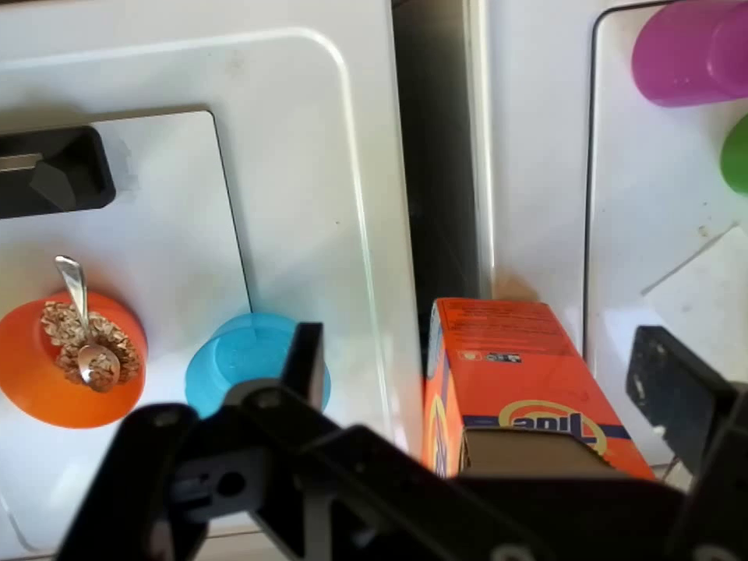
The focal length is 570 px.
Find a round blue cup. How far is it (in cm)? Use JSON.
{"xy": [230, 351], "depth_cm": 51.1}
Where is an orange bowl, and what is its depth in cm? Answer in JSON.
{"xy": [15, 358], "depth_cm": 47.1}
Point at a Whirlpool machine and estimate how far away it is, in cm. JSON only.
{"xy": [299, 117], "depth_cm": 43.9}
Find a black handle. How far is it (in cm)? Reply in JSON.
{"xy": [11, 174], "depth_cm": 43.1}
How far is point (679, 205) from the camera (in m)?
0.481
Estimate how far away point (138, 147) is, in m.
0.440
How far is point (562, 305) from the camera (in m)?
0.514
